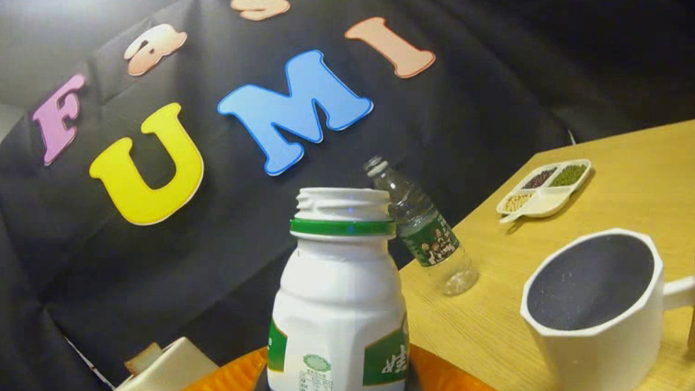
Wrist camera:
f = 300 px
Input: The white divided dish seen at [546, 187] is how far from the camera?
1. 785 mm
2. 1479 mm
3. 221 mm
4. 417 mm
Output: 4.
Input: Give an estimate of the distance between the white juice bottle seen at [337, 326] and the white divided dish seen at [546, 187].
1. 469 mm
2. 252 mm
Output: 1.
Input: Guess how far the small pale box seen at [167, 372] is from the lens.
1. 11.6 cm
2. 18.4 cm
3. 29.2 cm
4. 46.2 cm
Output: 3.
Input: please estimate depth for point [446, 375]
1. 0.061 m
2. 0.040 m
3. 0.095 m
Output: 3.
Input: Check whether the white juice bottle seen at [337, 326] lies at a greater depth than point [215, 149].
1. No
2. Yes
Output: 1.
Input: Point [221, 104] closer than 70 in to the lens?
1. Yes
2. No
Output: 1.
